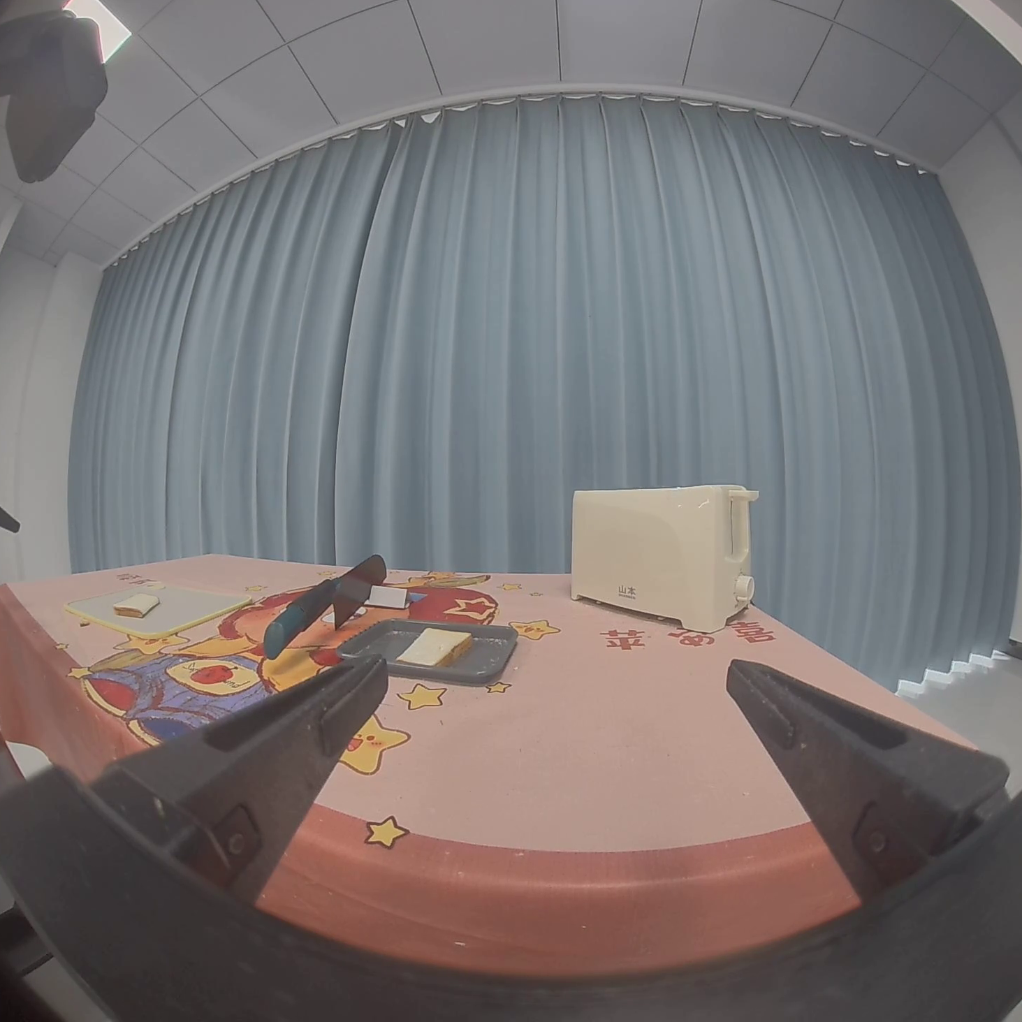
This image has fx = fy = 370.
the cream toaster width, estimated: 148 mm
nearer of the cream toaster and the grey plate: the grey plate
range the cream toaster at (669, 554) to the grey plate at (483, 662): 226 mm
